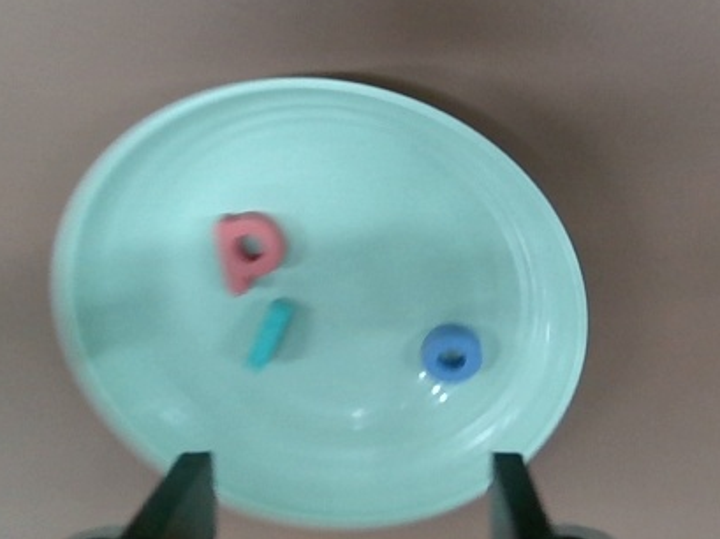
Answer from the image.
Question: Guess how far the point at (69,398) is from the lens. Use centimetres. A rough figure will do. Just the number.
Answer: 33

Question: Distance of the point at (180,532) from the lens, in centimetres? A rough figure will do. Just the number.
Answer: 14

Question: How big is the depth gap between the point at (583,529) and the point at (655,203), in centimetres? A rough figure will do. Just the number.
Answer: 8

